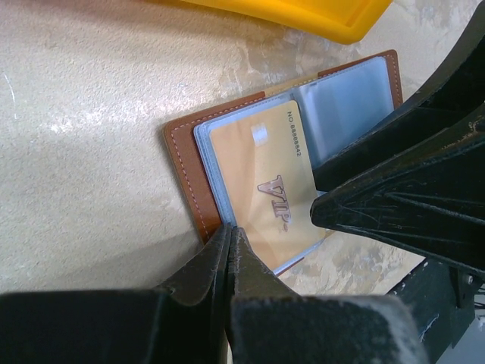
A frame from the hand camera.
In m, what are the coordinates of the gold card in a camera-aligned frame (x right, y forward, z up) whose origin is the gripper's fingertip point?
(0.015, 0.001, 0.041)

